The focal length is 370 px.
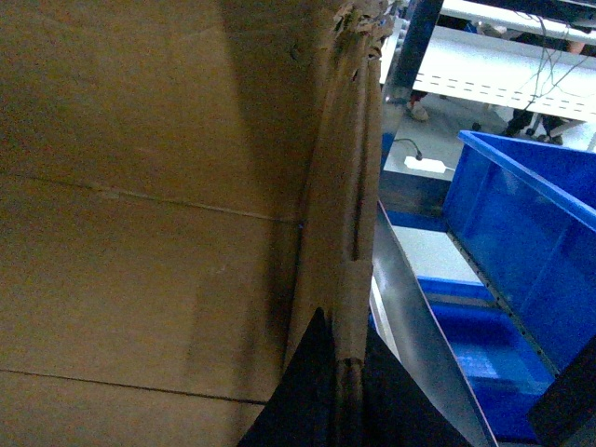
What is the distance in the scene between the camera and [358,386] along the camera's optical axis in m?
0.072

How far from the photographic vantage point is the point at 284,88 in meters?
0.213

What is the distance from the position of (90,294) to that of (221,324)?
0.092 m

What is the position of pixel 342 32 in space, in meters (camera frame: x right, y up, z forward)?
(0.017, 0.089, 0.166)

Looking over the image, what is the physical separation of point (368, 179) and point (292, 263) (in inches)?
7.48

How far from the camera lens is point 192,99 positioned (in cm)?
22.6

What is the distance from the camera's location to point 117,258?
0.904ft

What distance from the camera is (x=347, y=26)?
0.531 feet

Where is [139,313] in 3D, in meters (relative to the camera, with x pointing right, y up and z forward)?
(-0.114, -0.057, 0.256)

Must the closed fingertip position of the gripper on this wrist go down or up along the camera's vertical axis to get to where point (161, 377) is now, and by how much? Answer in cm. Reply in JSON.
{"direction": "down", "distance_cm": 6.9}

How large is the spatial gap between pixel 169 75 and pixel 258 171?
8.4 centimetres

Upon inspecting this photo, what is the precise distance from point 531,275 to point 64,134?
0.545 meters

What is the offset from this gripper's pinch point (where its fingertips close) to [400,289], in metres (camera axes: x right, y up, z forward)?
(0.111, -0.050, 0.362)

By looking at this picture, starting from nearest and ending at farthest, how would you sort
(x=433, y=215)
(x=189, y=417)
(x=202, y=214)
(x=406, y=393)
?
(x=406, y=393) → (x=189, y=417) → (x=202, y=214) → (x=433, y=215)

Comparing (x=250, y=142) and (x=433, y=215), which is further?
(x=433, y=215)

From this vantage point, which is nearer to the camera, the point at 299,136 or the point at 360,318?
the point at 360,318

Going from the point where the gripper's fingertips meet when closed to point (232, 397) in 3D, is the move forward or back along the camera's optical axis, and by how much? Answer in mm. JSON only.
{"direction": "forward", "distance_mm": 126}

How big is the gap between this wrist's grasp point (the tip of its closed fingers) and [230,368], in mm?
162

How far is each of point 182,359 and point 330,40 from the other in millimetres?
206

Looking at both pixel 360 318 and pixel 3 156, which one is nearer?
pixel 360 318

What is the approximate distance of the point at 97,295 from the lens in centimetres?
25.6

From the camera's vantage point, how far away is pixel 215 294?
267 mm

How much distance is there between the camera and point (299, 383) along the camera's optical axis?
0.068 m

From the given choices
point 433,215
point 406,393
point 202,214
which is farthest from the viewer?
point 433,215

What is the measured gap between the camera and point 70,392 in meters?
0.213

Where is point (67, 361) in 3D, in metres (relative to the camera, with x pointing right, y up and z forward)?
(-0.143, -0.079, 0.223)

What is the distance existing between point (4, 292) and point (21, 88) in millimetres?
129
